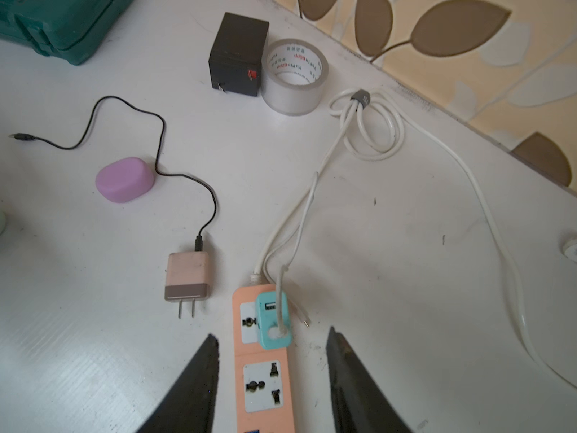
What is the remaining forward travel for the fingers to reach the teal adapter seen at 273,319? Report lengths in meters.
0.104

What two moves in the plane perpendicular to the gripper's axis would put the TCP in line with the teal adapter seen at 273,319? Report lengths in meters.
0.002 right, 0.102 down

